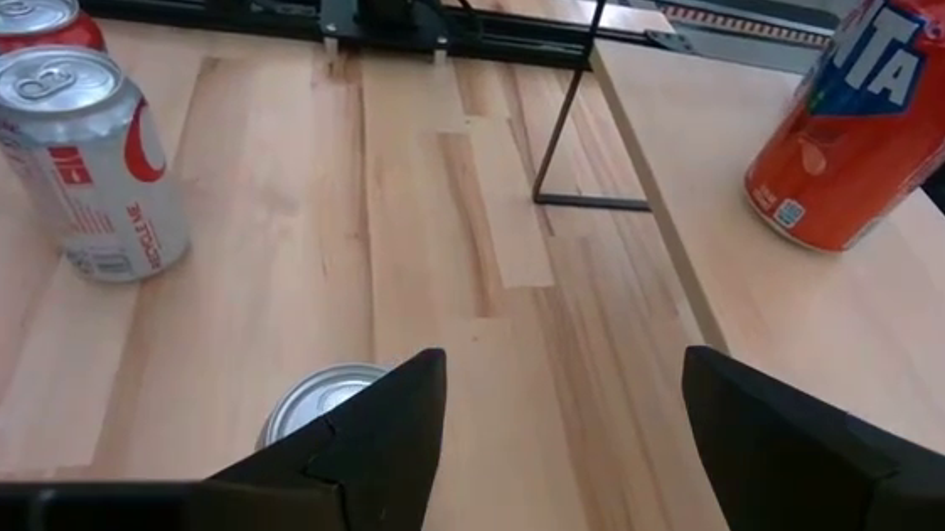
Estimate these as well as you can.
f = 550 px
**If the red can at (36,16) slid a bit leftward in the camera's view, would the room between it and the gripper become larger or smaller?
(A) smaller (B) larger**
(B)

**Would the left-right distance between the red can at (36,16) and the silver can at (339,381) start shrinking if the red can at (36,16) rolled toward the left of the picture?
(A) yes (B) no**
(B)

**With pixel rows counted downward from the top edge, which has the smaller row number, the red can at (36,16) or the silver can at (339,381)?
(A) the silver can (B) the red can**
(B)

